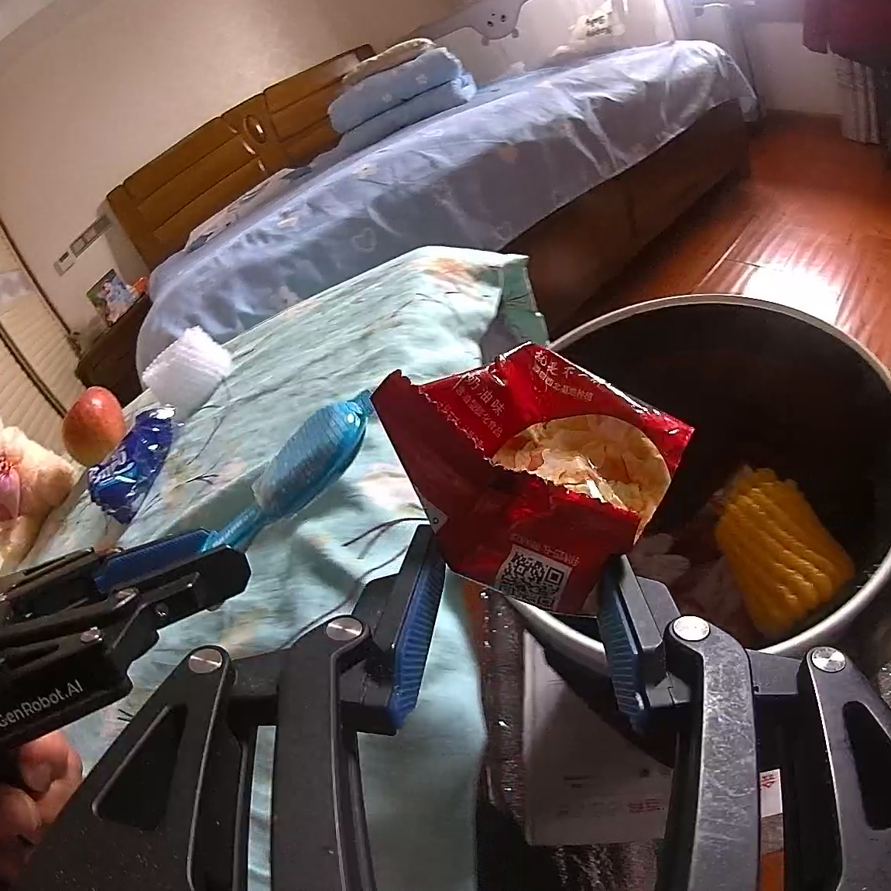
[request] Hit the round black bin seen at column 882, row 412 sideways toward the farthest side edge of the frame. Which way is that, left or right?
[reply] Left
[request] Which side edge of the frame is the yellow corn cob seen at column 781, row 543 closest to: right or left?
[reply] Right
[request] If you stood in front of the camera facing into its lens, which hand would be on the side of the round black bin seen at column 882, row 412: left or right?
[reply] Left
